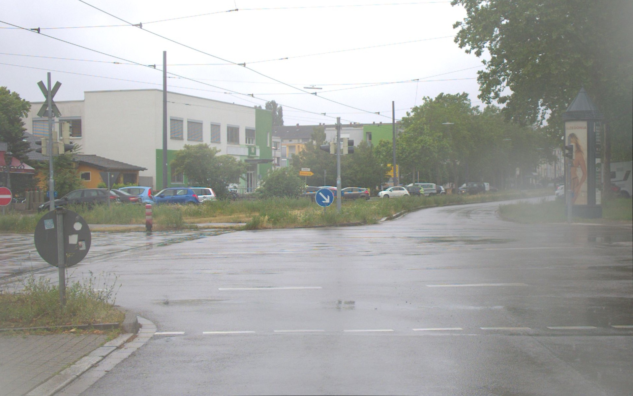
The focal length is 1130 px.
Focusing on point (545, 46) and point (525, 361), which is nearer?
point (525, 361)

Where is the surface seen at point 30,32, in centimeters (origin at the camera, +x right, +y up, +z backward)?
(-233, 132, -929)

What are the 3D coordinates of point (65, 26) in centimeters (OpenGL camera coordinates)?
(-204, 136, -925)

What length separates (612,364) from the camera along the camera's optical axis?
9.34 meters

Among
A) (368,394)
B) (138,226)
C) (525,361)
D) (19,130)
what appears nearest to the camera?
(368,394)

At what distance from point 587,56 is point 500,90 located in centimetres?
743

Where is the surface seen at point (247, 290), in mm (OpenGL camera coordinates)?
(-913, -1298, -15303)

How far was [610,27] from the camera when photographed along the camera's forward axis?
51554mm

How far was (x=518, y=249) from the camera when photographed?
74.4 feet

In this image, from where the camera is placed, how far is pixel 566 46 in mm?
51717

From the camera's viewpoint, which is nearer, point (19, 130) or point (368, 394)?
point (368, 394)

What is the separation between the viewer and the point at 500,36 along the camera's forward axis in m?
50.3

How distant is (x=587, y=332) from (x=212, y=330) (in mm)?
3784

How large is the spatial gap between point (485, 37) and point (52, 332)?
4194 centimetres

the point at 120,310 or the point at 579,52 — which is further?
the point at 579,52

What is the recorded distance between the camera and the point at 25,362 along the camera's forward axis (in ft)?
29.9

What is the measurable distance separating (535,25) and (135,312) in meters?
40.6

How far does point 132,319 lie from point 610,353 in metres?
4.63

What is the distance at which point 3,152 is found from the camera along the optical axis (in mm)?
66620

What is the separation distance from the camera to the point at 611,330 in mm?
11501

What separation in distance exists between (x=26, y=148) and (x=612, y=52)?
35.9m

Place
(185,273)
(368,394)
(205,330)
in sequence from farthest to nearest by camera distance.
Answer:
(185,273) > (205,330) > (368,394)

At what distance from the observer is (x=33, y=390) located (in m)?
7.99
